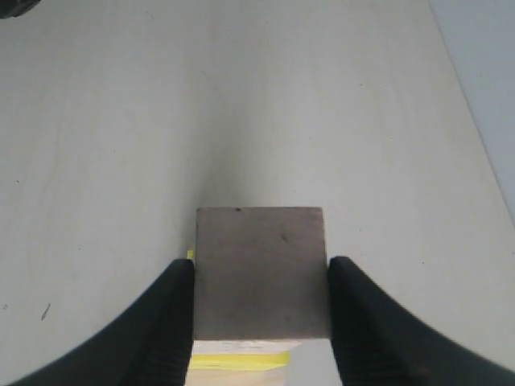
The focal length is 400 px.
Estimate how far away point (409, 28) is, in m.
0.61
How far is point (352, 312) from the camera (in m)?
0.09
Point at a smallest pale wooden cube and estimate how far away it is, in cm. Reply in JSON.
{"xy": [261, 289], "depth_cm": 9.9}
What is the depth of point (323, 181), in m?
0.45
